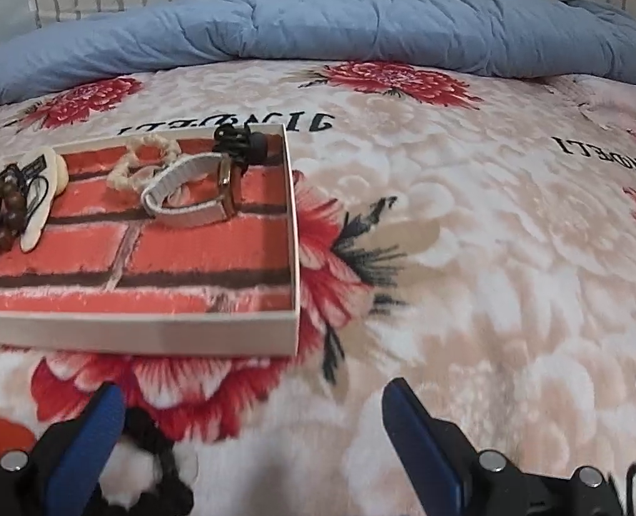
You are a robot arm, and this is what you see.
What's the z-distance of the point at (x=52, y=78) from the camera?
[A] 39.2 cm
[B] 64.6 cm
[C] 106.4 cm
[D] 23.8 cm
B
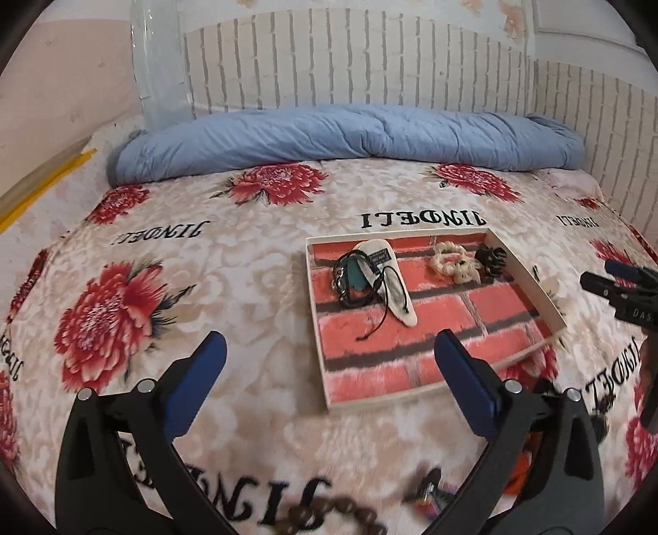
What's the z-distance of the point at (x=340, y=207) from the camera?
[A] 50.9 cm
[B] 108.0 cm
A
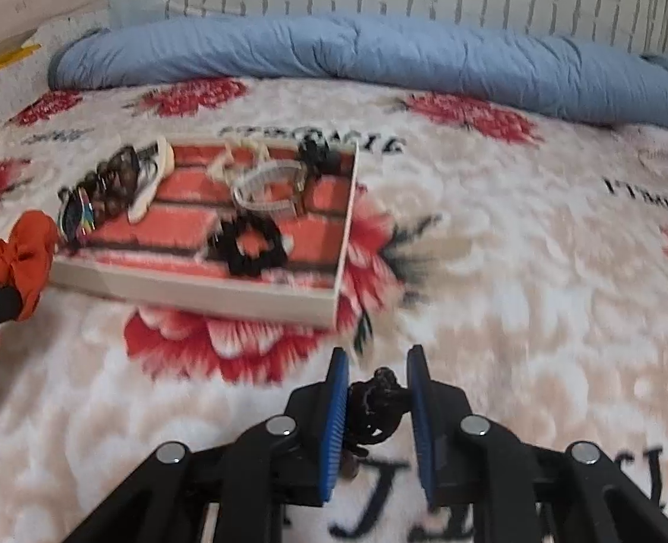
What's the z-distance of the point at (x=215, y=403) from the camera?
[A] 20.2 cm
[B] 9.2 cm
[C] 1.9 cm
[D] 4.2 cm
A
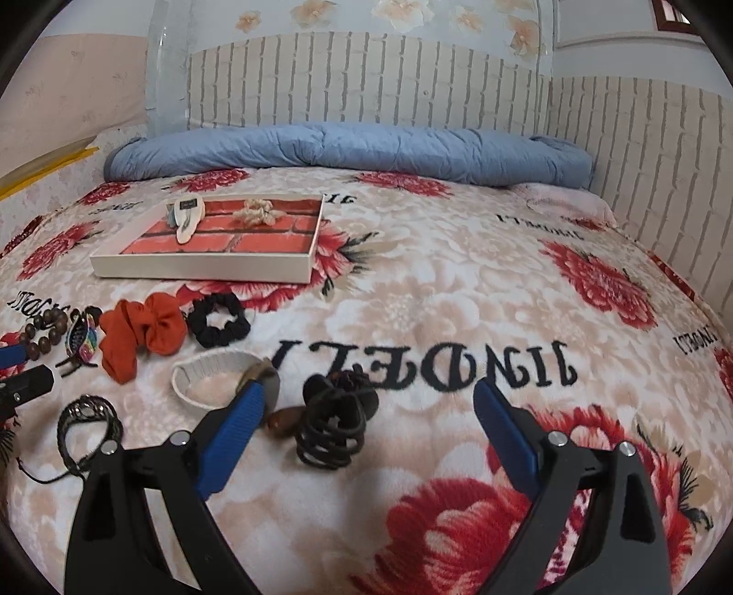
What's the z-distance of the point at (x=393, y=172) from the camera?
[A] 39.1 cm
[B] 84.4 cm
B
